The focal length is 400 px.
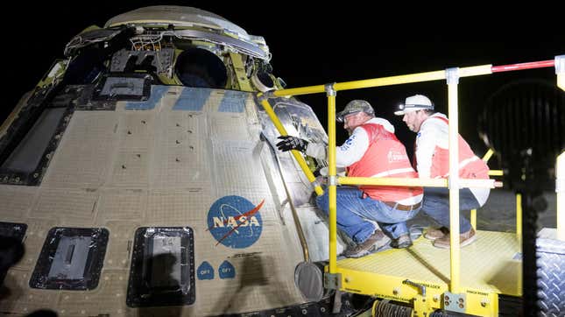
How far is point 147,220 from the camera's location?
10.7 ft

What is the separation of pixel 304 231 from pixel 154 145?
64.0 inches

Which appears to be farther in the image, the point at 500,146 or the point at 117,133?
the point at 117,133

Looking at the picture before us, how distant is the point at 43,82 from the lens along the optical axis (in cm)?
490

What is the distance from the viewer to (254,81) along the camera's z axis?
5145 mm

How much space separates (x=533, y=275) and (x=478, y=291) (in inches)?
24.9

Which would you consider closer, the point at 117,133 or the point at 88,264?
the point at 88,264

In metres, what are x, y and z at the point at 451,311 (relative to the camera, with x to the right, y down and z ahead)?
(0.99, 0.90, 2.36)

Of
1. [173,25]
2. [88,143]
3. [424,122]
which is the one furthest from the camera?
[173,25]

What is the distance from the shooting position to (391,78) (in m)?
2.67

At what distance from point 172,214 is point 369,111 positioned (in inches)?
76.3

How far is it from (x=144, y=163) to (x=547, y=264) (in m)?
3.10

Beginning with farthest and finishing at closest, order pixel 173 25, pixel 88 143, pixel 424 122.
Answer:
pixel 173 25 > pixel 88 143 > pixel 424 122

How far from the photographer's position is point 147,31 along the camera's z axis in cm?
477

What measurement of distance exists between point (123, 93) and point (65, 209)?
1.41 meters

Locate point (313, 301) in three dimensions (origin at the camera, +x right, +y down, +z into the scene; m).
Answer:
(0.24, 1.13, 3.18)

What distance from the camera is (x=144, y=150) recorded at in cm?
376

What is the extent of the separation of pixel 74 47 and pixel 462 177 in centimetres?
467

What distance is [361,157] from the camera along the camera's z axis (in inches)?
129

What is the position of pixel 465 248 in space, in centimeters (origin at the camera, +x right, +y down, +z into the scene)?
(152, 74, 333)

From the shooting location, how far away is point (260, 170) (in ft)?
13.0

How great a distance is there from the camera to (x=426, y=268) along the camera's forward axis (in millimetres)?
2795

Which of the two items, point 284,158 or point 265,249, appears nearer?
point 265,249
